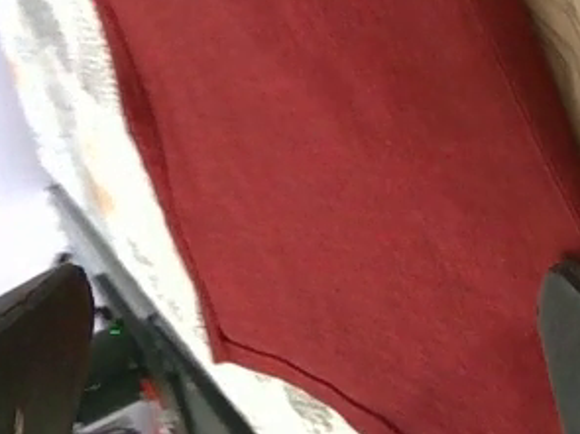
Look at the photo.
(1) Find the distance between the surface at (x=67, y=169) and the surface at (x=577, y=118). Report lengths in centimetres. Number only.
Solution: 61.6
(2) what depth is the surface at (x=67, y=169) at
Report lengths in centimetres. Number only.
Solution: 70.4
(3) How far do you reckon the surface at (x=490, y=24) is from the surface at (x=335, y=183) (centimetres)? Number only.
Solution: 9.0
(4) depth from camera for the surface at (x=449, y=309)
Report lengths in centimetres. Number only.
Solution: 19.0
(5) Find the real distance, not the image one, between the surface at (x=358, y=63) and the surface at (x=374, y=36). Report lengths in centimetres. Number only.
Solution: 1.2
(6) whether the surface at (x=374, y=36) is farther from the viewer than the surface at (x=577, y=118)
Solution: Yes
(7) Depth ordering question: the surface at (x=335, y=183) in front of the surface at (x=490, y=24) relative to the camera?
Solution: No
